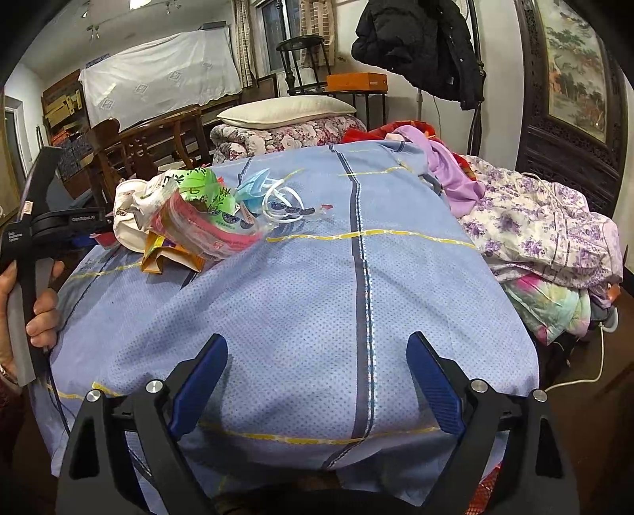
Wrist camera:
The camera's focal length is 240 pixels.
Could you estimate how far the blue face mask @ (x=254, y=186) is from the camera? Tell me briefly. The blue face mask @ (x=254, y=186) sits 0.202 meters from the camera.
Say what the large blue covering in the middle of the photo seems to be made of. Woven fabric
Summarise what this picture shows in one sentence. A wide-angle view of a cluttered room shows gripper jaws in front of a surface covered in blue patterned cloth, with a pile of small items on it, heaps of fabric behind and a hand holding a dark device at the left.
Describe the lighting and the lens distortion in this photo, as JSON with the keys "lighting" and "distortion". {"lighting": "bright indoor light, with darker edges", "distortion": "wide-angle, fisheye-like"}
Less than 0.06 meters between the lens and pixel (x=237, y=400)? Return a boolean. False
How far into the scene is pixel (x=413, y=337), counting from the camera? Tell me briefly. The z-distance from the camera to pixel (x=413, y=337) is 0.104 meters.
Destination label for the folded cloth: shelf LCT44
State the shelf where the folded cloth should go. The folded cloth should go on shelf LCT44.
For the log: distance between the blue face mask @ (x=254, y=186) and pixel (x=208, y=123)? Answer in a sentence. In the real scene, the blue face mask @ (x=254, y=186) and pixel (x=208, y=123) are separated by 3.158 meters, point to point.
